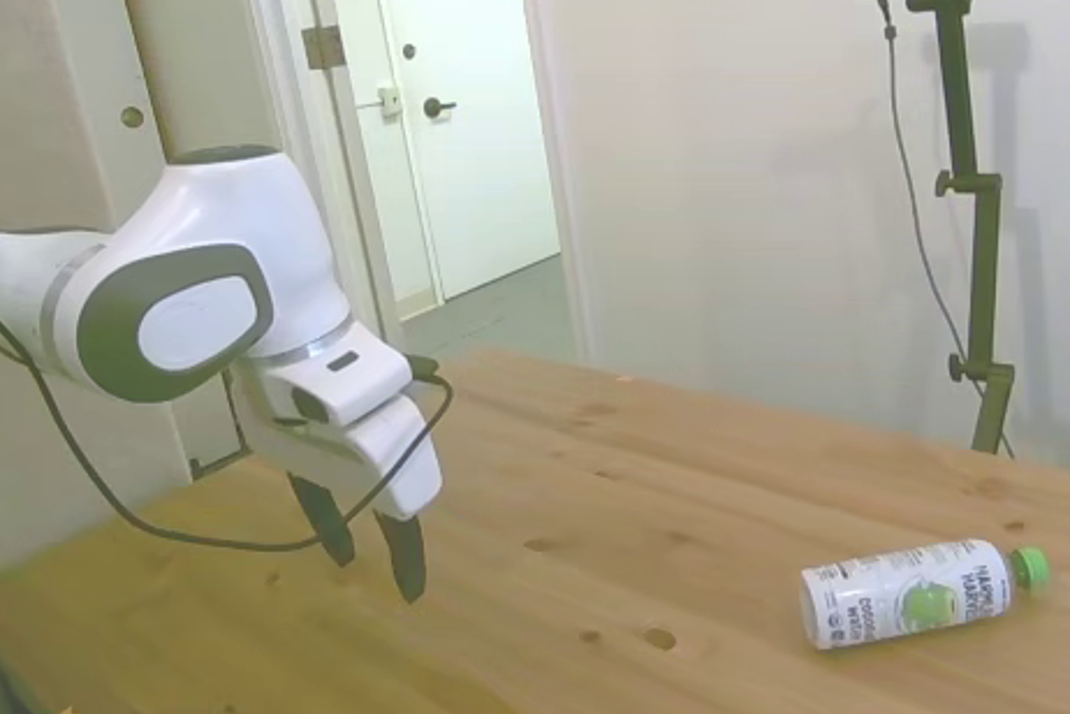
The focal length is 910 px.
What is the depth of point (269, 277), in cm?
57.2
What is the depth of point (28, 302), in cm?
54.6
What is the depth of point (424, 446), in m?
0.61
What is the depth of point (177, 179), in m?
0.56
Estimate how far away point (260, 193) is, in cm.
57.2
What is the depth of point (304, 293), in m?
0.60
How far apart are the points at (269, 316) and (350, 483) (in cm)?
14.4
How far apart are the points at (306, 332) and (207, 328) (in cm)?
7.8
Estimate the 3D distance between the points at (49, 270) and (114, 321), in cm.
8.4
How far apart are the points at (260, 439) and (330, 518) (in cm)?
8.3
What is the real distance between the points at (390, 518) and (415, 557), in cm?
5.2
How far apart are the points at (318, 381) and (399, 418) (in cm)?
5.7
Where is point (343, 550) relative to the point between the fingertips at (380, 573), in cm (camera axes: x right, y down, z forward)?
-3.5, -1.1, 2.0
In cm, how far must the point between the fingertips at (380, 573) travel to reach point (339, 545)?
4.4
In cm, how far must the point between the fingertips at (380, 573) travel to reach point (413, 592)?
4.8
